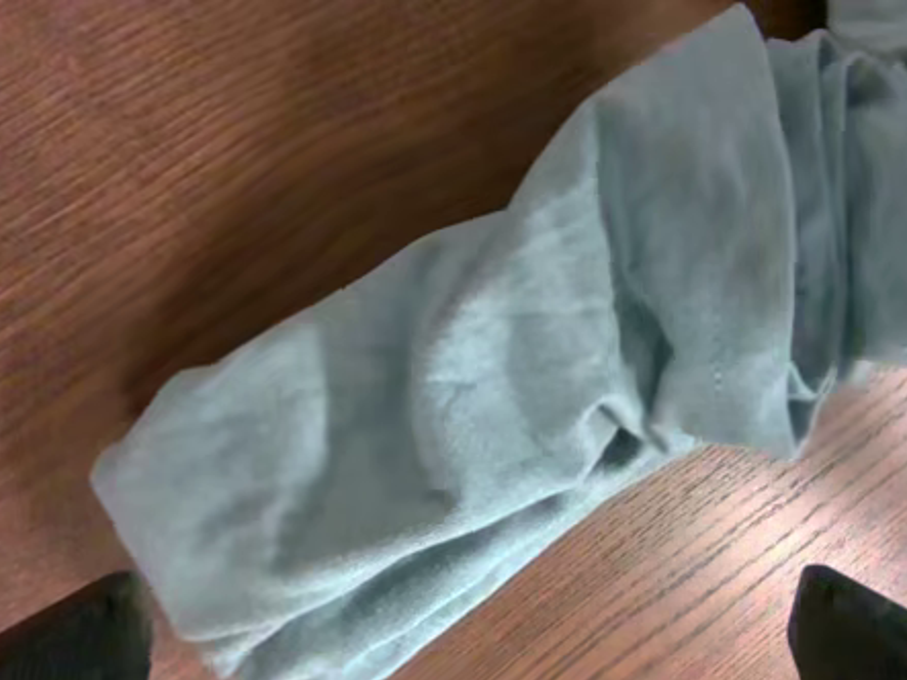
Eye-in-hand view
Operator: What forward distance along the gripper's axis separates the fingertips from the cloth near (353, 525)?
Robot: ~0.058 metres
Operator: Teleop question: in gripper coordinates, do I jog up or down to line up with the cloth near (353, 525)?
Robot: down
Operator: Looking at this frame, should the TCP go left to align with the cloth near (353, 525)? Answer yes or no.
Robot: yes
